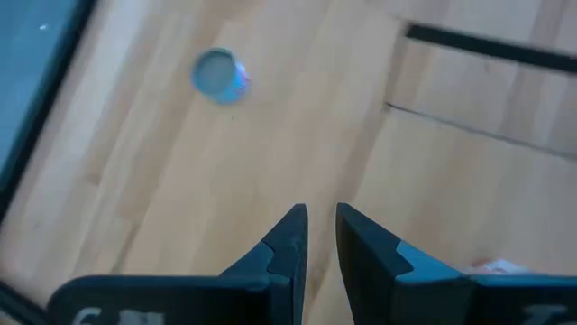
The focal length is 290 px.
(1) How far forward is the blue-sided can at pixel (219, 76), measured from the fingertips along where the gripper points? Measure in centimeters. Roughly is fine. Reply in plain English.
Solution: 30 centimetres more.
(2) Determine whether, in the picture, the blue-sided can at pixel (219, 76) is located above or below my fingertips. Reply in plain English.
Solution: The blue-sided can at pixel (219, 76) appears above the fingertips in the picture.
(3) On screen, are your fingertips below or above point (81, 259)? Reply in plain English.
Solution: In the picture, the fingertips are above point (81, 259).
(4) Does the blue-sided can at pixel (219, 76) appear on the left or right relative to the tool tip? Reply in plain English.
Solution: Left, no doubt.
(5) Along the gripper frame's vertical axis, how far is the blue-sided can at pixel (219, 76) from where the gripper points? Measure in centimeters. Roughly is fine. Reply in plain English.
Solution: 3 centimetres up in the wrist view.
